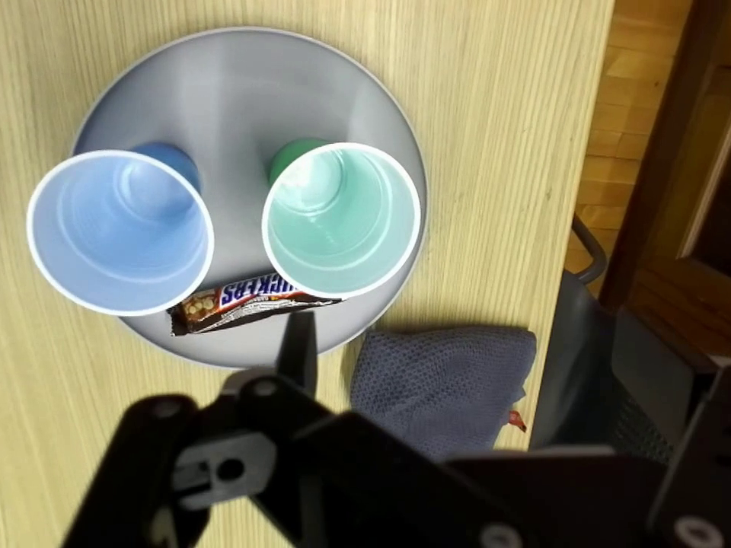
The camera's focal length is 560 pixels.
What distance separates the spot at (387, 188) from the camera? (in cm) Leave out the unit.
35.2

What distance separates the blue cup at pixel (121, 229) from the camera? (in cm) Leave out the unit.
37.0

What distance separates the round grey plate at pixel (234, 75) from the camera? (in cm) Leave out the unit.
37.9

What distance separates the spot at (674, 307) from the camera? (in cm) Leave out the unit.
118.3

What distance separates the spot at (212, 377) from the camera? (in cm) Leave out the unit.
47.7

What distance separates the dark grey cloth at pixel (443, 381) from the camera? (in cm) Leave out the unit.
48.9

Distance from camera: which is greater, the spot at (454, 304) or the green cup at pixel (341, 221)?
spot at (454, 304)

